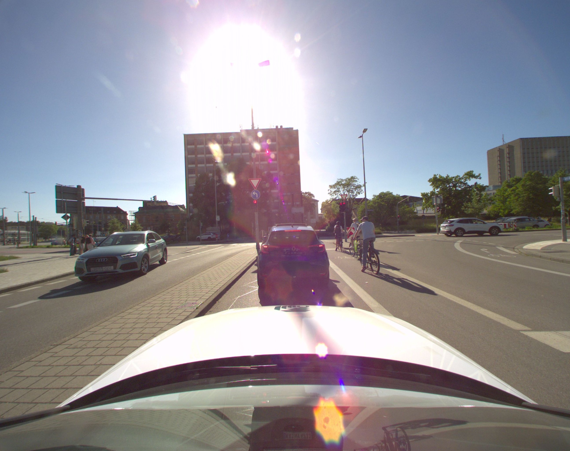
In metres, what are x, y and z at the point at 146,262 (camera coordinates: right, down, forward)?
(-5.14, 1.38, 7.70)

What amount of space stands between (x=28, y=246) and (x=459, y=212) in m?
96.9

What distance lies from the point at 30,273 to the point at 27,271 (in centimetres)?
181

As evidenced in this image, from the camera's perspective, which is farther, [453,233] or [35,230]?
[35,230]

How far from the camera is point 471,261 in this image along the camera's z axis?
818cm

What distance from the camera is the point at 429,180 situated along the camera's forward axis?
157 feet

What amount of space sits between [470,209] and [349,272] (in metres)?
42.2

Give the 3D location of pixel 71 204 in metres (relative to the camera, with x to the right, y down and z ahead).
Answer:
(-19.45, -1.77, 19.06)

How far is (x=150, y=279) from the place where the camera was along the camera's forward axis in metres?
6.72

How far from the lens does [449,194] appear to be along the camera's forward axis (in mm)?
43815

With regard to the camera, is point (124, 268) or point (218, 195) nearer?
point (124, 268)

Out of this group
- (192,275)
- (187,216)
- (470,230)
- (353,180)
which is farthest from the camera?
(187,216)

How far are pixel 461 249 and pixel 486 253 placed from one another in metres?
1.31

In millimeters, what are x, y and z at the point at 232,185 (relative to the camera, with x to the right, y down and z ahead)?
(-13402, -8974, 50469)

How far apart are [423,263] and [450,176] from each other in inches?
1863

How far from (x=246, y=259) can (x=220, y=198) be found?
44970mm

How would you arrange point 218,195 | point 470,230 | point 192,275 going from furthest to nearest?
point 218,195, point 470,230, point 192,275

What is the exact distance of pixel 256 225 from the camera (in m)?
53.4

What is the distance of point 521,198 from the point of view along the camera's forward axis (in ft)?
153

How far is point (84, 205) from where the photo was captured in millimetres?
19920

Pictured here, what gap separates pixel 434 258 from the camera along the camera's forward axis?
9.03 m

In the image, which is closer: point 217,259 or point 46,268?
point 217,259

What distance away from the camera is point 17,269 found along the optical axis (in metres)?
11.6
